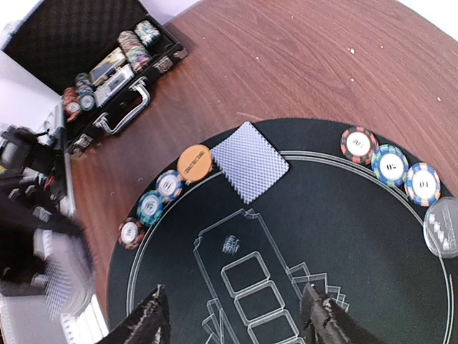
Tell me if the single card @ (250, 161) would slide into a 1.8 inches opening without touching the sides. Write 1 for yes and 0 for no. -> 0
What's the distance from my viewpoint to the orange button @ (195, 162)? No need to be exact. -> 12 inches
